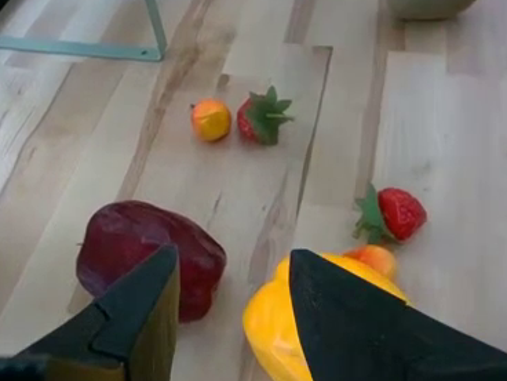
> If the photo were cut vertically halfway between the maroon fruit located at column 117, row 245 and the yellow pepper located at column 276, row 331, would the yellow pepper located at column 276, row 331 be on the right or left piece?
[1] left
[2] right
[2] right
> Reading the image from its left edge, does the maroon fruit located at column 117, row 245 come later than the yellow pepper located at column 276, row 331?
[1] yes
[2] no
[2] no
> If a horizontal line sweeps up the photo from its bottom edge, which would it touch first, the maroon fruit located at column 117, row 245 or the yellow pepper located at column 276, row 331?
[1] the maroon fruit
[2] the yellow pepper
[2] the yellow pepper
